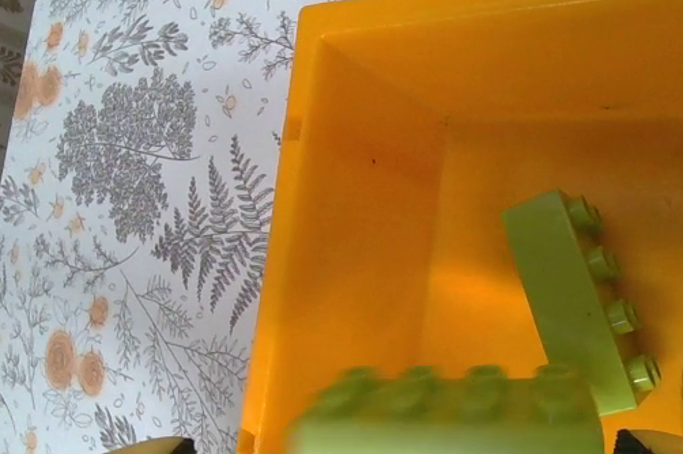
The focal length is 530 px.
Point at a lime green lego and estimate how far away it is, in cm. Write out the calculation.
Pixel: (566, 269)
Edge pixels: (539, 196), (620, 409)
Span in the image = √((620 − 539)² + (409 − 196)²) = 228 px
Physical span ≈ 6.3 cm
Distance = focal length × physical span ÷ span in the image = 530 × 6.3 ÷ 228 = 14.6 cm
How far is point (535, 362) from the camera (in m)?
0.182
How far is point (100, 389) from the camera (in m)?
0.327
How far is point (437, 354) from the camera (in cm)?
20.3
